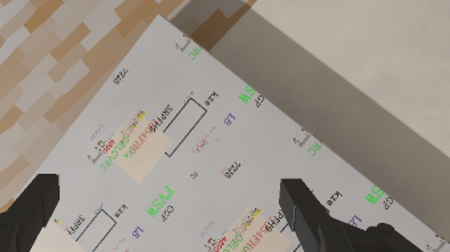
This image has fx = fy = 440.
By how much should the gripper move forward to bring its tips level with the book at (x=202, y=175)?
About 102 mm

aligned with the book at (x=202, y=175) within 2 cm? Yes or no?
No

